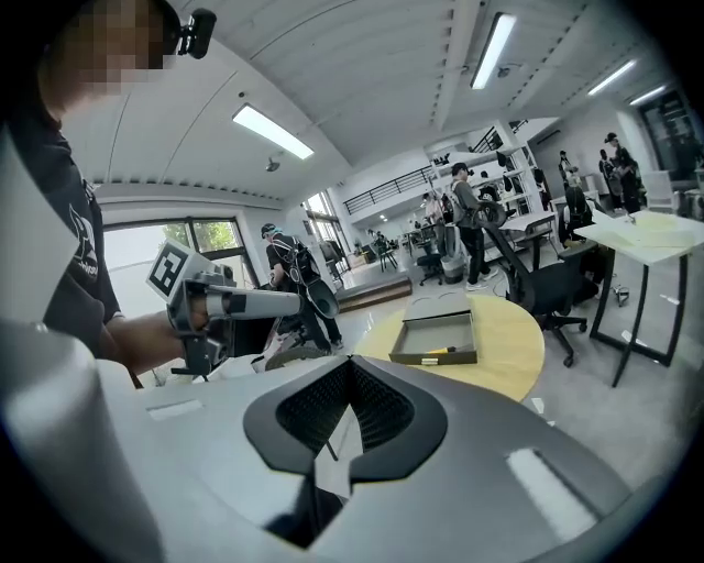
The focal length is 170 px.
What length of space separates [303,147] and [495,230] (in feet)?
7.214

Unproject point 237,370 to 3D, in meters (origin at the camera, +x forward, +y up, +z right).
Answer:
(1.613, -1.129, -1.386)

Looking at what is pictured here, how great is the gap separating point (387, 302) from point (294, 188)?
3.147 metres

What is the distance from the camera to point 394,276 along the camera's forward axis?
3.592 metres

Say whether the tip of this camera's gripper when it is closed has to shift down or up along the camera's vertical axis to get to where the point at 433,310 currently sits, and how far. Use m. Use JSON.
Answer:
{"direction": "down", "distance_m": 0.070}

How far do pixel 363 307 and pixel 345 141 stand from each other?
3013 mm

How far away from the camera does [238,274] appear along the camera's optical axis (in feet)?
9.022

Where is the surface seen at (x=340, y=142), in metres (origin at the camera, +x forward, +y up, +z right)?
(2.345, 2.263, -0.193)

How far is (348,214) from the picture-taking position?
5441mm

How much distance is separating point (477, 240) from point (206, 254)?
412.5 cm

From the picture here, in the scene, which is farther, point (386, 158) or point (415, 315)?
point (386, 158)

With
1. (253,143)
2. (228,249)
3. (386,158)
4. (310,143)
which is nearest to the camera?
(253,143)

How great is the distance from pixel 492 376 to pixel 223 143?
9.187 ft

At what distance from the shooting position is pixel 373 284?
366.5cm

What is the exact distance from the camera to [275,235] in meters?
1.753

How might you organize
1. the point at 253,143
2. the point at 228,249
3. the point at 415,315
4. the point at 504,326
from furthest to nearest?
the point at 228,249
the point at 253,143
the point at 415,315
the point at 504,326

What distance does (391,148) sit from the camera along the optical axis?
111.20 inches

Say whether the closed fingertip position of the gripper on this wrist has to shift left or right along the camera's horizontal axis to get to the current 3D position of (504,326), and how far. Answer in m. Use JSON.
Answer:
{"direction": "right", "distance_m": 0.458}

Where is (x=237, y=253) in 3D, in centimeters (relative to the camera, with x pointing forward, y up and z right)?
(274.3, 43.6, -215.8)

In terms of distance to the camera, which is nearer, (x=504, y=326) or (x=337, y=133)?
(x=504, y=326)

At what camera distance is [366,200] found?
5167 millimetres

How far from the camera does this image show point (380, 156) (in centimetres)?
291.7

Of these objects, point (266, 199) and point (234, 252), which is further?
point (266, 199)

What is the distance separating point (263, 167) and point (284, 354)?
2766mm

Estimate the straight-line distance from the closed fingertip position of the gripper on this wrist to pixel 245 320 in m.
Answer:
0.145

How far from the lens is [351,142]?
2437mm

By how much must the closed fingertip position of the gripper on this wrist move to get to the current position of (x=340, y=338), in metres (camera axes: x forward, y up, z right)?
(1.945, -0.738, -0.141)
